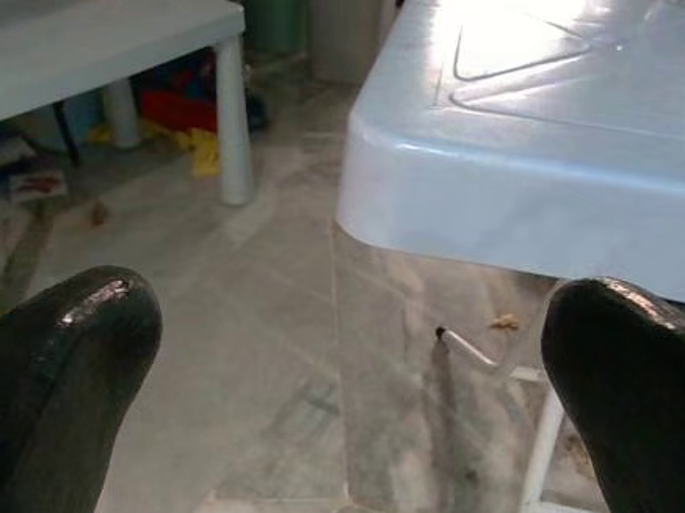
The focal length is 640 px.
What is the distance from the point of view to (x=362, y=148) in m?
0.215

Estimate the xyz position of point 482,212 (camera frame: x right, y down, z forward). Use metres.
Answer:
(0.047, -0.015, 0.215)

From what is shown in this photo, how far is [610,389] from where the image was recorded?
0.086m

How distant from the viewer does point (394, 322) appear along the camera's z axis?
117.3 cm

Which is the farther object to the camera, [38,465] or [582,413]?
[582,413]

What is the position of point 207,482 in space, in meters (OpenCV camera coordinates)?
(-0.195, 0.328, 0.905)

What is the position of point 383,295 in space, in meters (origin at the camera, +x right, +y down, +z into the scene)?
(0.078, 0.076, 1.229)

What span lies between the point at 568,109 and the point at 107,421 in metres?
0.208

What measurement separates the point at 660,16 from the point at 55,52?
0.963 m

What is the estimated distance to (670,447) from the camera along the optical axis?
7.3 centimetres

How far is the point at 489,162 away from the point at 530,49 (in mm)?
107

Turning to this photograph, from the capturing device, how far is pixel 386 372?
3.535ft

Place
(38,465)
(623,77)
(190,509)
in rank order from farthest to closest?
1. (190,509)
2. (623,77)
3. (38,465)

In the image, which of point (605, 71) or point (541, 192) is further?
point (605, 71)

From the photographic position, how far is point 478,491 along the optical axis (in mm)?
918

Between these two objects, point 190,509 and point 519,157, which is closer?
point 519,157

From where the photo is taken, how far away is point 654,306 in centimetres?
8.6

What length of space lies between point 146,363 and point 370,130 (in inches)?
5.42

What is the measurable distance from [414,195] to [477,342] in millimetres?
971

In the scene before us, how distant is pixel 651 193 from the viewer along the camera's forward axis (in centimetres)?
20.0

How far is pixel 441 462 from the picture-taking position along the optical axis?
0.952 m

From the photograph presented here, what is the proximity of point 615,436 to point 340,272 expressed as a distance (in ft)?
3.913

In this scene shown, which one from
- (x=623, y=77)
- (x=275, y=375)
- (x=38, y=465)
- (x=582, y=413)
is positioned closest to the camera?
(x=38, y=465)
